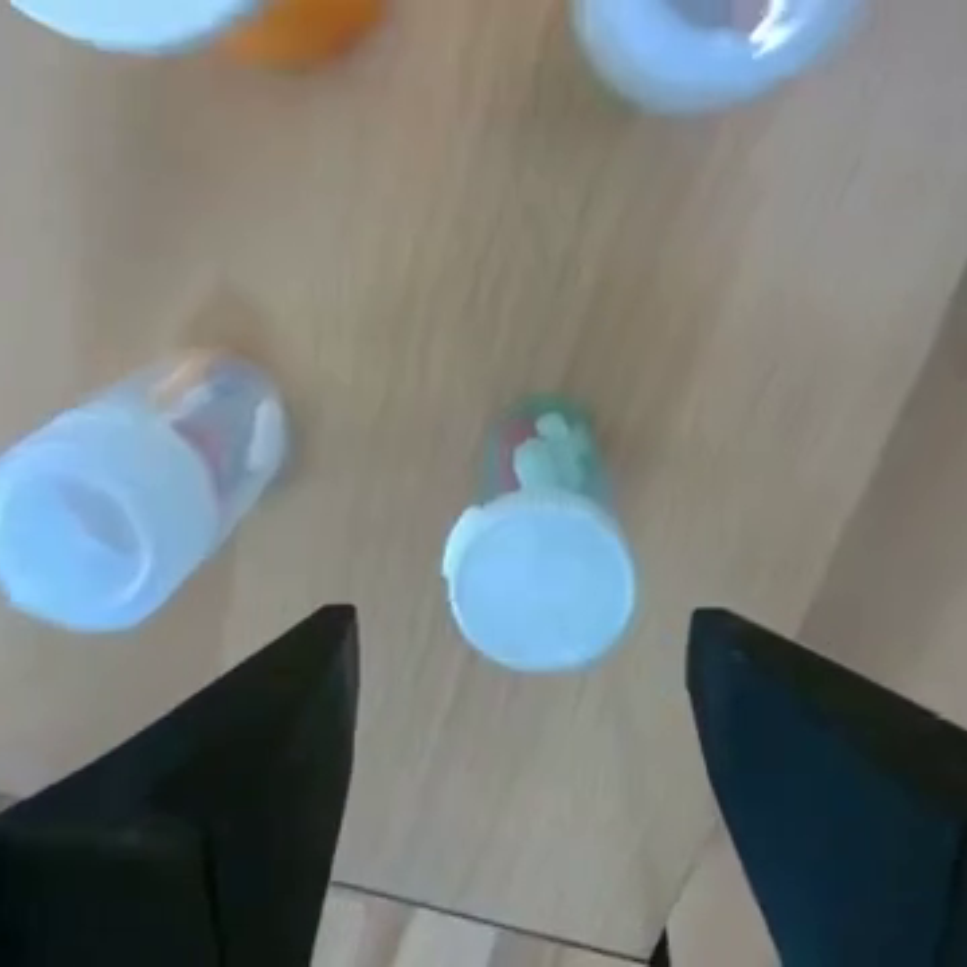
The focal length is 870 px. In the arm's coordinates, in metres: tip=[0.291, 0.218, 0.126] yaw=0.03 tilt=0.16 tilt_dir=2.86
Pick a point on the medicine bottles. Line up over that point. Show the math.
Medicine bottles: pixel (538, 549)
Going straight down, the gripper lands at: (536, 596)
Error right in the picture ~ 0.000 m
Error up in the picture ~ 0.007 m
Picture right, in the arm's axes = (cos(yaw), sin(yaw)) = (cos(0.03), sin(0.03)) = (1.000, 0.030)
Picture up, in the arm's axes = (-sin(yaw), cos(yaw)) = (-0.030, 1.000)
Move = error right * picture right + error up * picture up = 0.000 * (1.000, 0.030) + 0.007 * (-0.030, 1.000) = (0.000, 0.007) m
Goal = tip + move = (0.291, 0.218) + (0.000, 0.007) = (0.291, 0.225) m
Distance to move = sqrt(0.000**2 + 0.007**2) = 0.007 m
Lined up before the move (within 0.02 m)? 0.007 < 0.02, so yes
